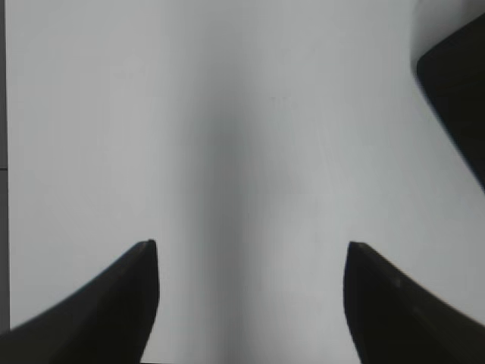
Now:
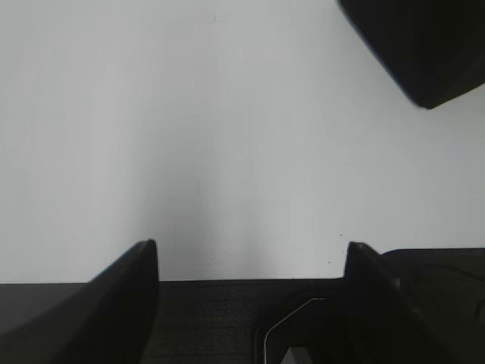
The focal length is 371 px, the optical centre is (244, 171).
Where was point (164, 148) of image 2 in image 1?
[211, 258]
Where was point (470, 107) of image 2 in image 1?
out of view
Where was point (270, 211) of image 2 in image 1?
[316, 329]
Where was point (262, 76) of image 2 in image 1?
[307, 181]
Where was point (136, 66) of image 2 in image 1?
[179, 169]
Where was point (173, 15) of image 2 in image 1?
[213, 109]
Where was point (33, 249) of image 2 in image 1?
hidden
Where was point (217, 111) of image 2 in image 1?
[261, 221]
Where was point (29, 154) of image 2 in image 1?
[90, 260]
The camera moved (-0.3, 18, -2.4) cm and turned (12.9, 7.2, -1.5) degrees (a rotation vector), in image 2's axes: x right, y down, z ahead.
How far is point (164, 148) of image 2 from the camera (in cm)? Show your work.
In image 1: (211, 258)
Lens distortion: small
Corrected for the turn = (211, 258) rotated by (-12.9, -7.2, 1.5) degrees = (154, 354)
Shift in y = 354 - 148 = 206 px
Pixels from centre = 354 - 171 = 183 px
Depth = (focal length * move down - pixels from centre * move ahead) / shift = (371 * 18 - 183 * (-2.4)) / 206 = (6678 - (-439.2)) / 206 = 7117.2 / 206 = 34.5 cm
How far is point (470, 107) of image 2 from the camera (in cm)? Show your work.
In image 1: out of view, so can't triangulate
Estimated depth ~ 34.7 cm
